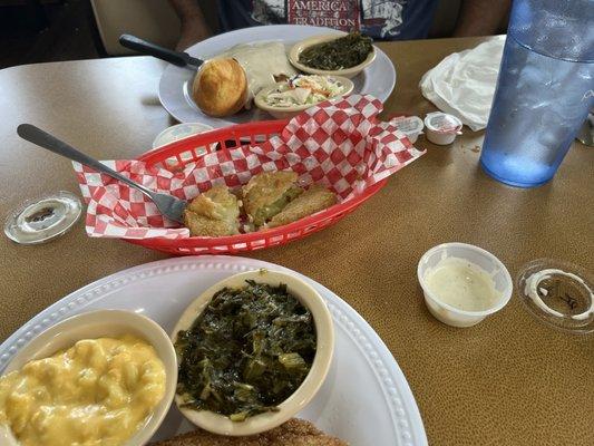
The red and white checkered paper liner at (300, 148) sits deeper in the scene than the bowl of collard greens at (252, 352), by 140 mm.
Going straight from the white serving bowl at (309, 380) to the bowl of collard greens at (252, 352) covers 41 mm.
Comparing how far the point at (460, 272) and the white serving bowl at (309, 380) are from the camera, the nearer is the white serving bowl at (309, 380).
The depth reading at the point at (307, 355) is 407 mm.
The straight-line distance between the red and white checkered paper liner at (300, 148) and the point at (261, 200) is 60 mm.
